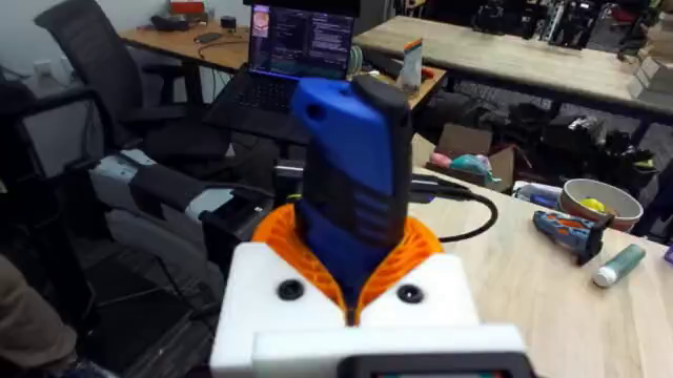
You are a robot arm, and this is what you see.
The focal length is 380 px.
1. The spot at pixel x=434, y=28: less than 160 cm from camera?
no
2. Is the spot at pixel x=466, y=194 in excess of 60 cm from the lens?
no
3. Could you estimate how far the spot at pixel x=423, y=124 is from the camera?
242 cm
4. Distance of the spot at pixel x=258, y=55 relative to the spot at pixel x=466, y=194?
95 cm
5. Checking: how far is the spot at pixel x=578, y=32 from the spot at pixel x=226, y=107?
209 cm
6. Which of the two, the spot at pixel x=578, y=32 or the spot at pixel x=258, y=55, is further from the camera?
the spot at pixel x=578, y=32
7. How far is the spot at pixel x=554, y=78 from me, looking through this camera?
176 cm
